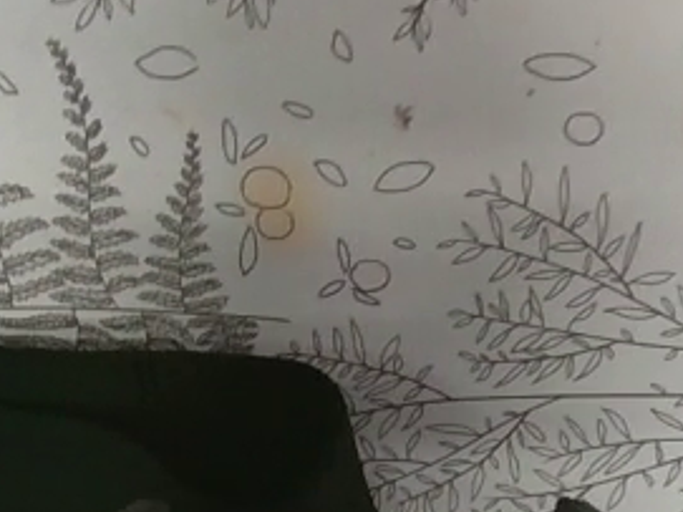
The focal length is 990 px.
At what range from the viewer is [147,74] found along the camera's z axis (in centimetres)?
17.8

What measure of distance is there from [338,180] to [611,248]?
50 millimetres

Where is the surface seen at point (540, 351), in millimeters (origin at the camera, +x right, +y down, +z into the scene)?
(37, 18, 182)

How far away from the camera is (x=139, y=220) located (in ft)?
0.604

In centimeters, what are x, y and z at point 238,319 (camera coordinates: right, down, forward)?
(-1.9, 1.2, 18.6)

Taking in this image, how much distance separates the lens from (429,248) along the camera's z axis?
180mm

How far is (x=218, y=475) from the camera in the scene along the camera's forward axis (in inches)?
7.35

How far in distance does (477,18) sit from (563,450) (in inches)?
3.14

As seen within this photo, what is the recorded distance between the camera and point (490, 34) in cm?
17.1

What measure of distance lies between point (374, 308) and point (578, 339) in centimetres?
3.8

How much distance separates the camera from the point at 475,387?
18.5 cm

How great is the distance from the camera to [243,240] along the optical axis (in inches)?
7.20

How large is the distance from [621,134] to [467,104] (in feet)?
0.088

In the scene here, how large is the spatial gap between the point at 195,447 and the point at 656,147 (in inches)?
3.91

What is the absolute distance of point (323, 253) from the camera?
182mm

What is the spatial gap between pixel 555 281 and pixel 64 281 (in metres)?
0.091

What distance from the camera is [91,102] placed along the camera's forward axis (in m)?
0.180

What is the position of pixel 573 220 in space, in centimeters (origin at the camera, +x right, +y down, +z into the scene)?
(4.1, -0.6, 17.6)
